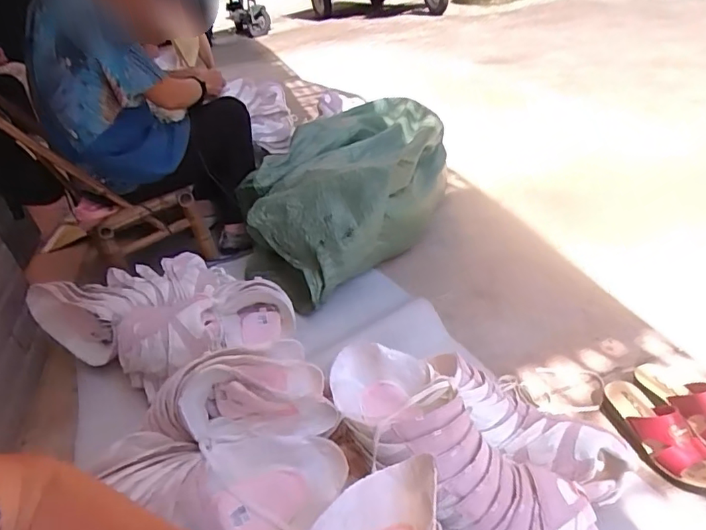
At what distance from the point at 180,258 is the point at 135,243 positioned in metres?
0.212

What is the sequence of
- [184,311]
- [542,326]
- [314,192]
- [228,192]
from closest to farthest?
[184,311] < [542,326] < [314,192] < [228,192]

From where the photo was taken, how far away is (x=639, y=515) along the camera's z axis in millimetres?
786

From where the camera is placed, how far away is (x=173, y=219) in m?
1.473

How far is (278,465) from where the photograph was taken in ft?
2.349

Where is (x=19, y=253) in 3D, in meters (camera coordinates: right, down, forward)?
(-0.888, -0.031, 1.406)

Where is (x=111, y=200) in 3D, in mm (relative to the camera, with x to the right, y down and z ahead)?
(-620, -164, 1352)

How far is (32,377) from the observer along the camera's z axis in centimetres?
116.1

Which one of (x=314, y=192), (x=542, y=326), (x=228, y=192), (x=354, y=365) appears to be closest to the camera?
(x=354, y=365)

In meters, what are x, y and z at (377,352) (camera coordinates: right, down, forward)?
(0.037, 0.135, 0.807)

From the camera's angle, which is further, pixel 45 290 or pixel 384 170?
pixel 384 170

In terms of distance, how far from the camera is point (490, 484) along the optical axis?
0.677 m

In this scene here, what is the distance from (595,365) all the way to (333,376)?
563mm

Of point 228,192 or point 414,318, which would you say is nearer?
point 414,318

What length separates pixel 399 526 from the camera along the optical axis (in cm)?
52.3

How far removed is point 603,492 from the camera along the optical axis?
724 millimetres

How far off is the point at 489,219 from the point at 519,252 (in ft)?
0.649

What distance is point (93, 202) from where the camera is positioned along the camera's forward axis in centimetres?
136.0

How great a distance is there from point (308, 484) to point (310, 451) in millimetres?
43

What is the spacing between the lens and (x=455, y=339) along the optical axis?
1.173m

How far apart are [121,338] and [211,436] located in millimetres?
437

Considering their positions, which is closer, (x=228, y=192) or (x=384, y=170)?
(x=384, y=170)

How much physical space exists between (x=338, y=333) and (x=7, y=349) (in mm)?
702
